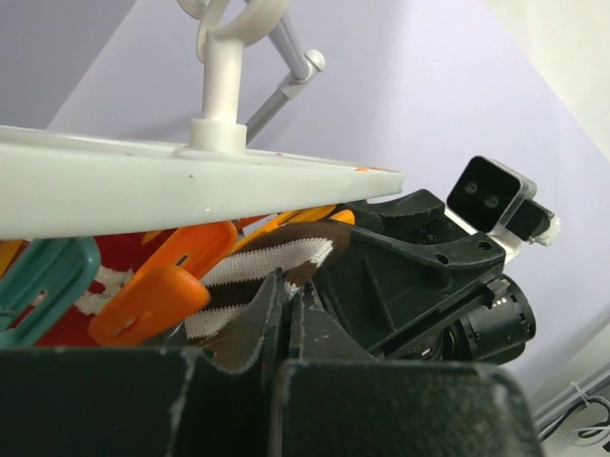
[request] Does the spot at pixel 179,15 lie beyond 100 centimetres of the camera?
[reply] no
[request] Given 40 centimetres, is the spot at pixel 336,213 nearer the camera than that?
[reply] yes
[request] Quick one: the spot at pixel 574,353 nearer the lens than the spot at pixel 306,64?
[reply] no
